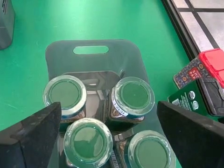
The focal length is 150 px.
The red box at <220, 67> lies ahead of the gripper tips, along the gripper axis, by 12.9 cm.
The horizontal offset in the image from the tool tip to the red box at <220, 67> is 18.6 cm right.
